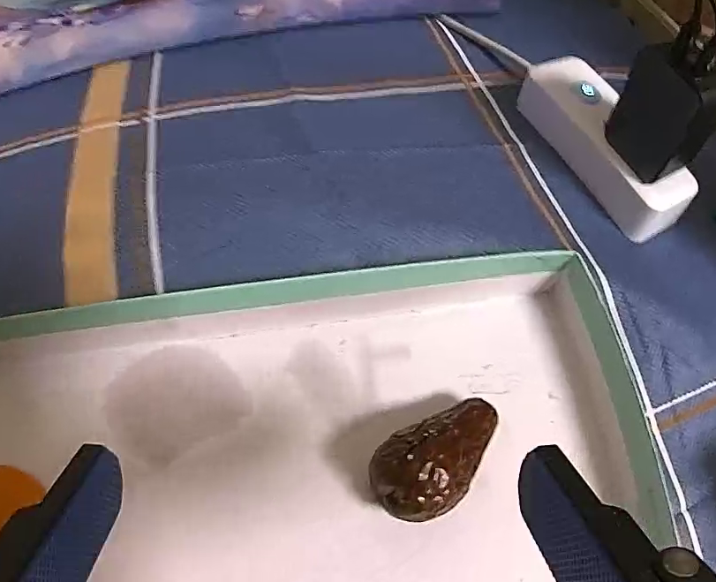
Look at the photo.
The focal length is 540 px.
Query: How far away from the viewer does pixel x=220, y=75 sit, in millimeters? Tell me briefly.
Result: Pixel x=220, y=75 sits 304 mm from the camera.
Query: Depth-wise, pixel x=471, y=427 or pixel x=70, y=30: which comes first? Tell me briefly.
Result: The nearer to the camera, of pixel x=471, y=427 and pixel x=70, y=30, is pixel x=471, y=427.
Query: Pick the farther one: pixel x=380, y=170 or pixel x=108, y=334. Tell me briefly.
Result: Between pixel x=380, y=170 and pixel x=108, y=334, the object deeper in the scene is pixel x=380, y=170.
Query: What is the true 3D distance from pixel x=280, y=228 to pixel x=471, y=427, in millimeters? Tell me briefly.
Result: A straight line from pixel x=280, y=228 to pixel x=471, y=427 would be 122 mm long.
